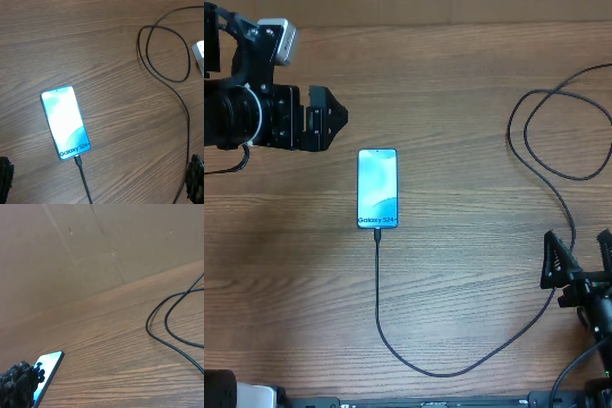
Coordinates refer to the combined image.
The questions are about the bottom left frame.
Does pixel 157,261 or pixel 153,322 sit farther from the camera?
Pixel 157,261.
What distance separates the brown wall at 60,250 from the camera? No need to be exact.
645 mm.
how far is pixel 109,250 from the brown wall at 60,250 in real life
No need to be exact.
169 mm.
